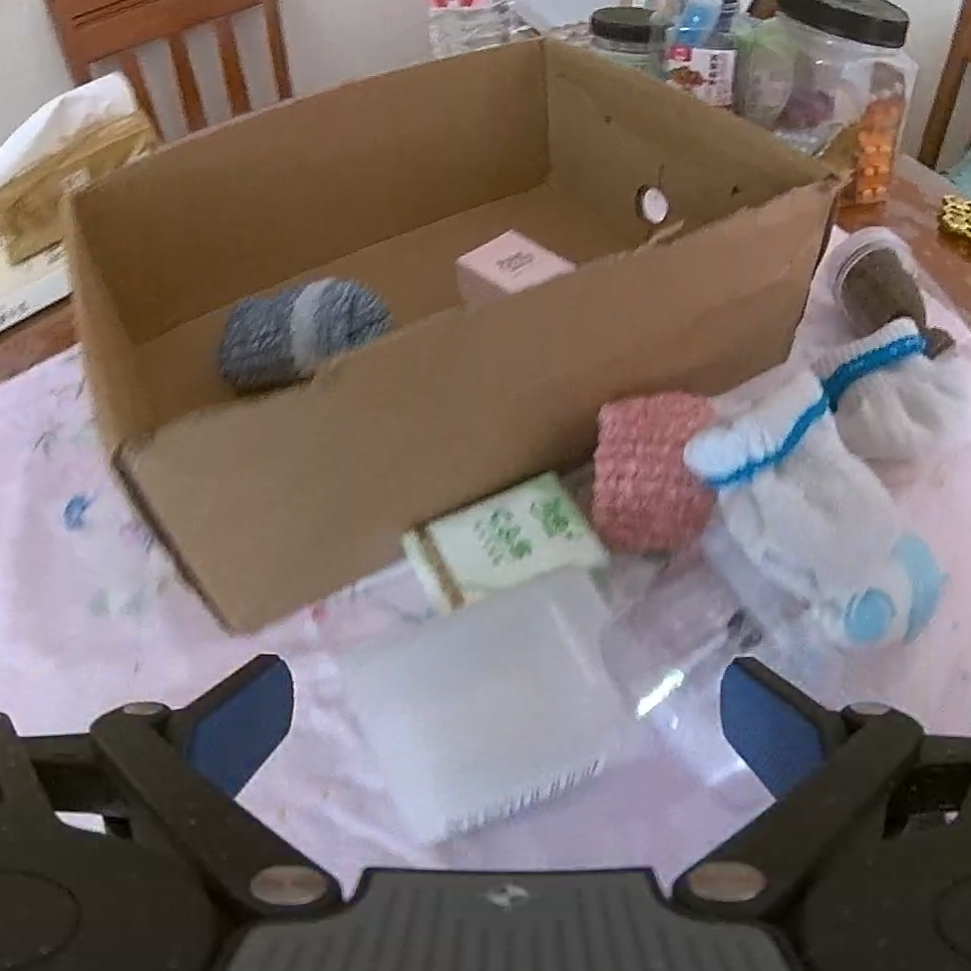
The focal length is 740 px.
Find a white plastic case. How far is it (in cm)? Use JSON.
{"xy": [485, 718], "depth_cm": 20.4}
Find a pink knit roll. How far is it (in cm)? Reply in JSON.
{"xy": [650, 474], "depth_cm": 26.5}
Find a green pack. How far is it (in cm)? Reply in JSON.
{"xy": [515, 538], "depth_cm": 26.5}
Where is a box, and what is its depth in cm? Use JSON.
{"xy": [476, 409], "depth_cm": 24.3}
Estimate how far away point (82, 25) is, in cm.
87.3
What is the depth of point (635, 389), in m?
0.287
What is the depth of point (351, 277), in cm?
40.5
